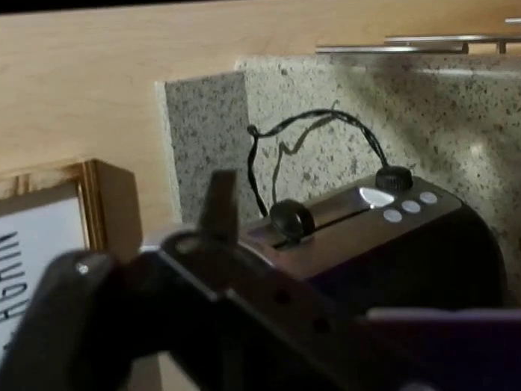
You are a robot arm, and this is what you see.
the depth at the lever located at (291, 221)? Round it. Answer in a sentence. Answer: I'd say 36 centimeters.
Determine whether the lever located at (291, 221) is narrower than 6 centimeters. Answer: yes
